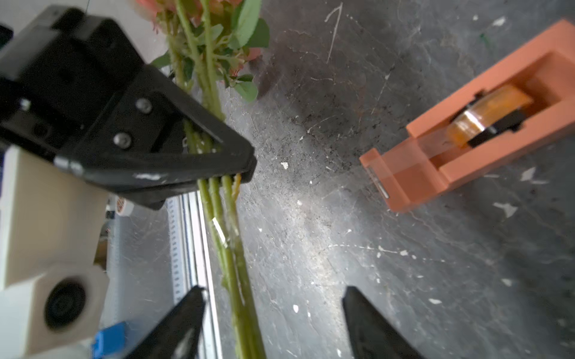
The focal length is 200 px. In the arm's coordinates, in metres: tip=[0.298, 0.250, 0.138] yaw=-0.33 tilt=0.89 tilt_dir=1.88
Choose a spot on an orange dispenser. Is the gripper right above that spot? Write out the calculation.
Orange dispenser: at (516, 102)
Spot straight below the gripper: (356, 259)
Gap right in the picture ≈ 0.102 m
Gap up in the picture ≈ 0.087 m
Picture right, in the arm's axes = (cos(yaw), sin(yaw)) = (cos(-0.33), sin(-0.33)) = (0.946, -0.324)
Picture up, in the arm's axes = (-sin(yaw), cos(yaw)) = (0.324, 0.946)
Move = gap right × picture right + gap up × picture up = 0.102 × (0.946, -0.324) + 0.087 × (0.324, 0.946) = (0.125, 0.049) m
Target = tip + move = (0.298, 0.250) + (0.125, 0.049) = (0.423, 0.299) m
Distance to move = √(0.125² + 0.049²) = 0.134 m
Lined up (within 0.02 m)? 0.134 ≥ 0.02, so no
